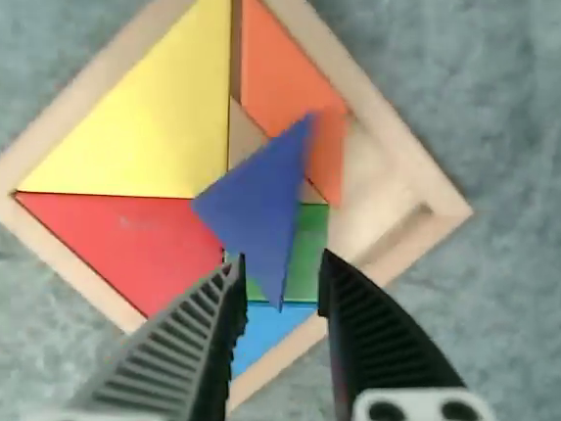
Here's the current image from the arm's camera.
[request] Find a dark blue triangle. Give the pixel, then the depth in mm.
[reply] (258,201), 129 millimetres
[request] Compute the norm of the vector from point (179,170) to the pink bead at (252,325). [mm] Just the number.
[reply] not in this picture
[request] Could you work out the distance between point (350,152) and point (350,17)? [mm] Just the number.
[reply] 40
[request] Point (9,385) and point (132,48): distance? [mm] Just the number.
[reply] 132
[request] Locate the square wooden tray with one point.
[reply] (415,166)
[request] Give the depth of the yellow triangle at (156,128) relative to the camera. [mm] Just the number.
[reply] 137
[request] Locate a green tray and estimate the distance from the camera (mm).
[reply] no green tray in this image
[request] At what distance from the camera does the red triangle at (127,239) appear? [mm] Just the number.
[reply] 145
